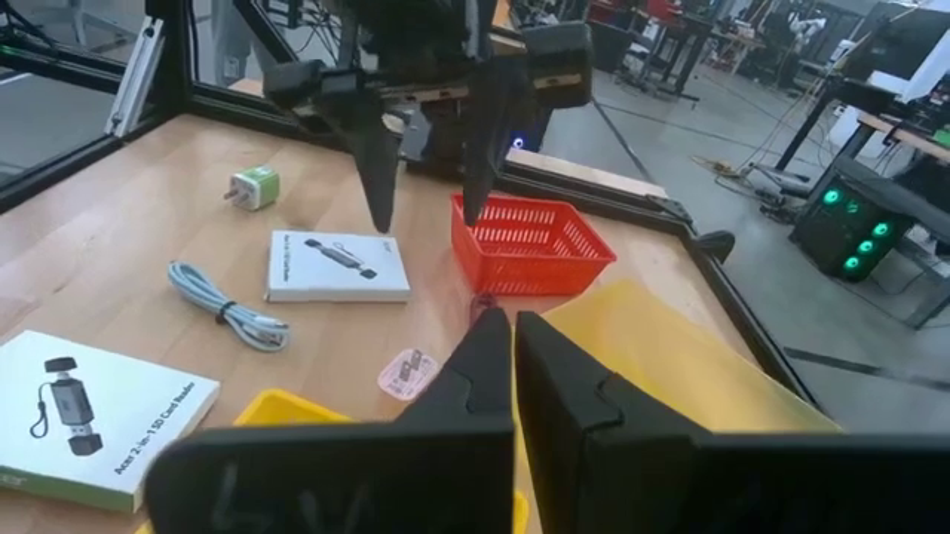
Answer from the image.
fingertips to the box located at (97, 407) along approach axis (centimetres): 12
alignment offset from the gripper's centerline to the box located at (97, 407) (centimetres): left by 22, then down by 11
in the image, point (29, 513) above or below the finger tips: below
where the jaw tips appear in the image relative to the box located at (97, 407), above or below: above
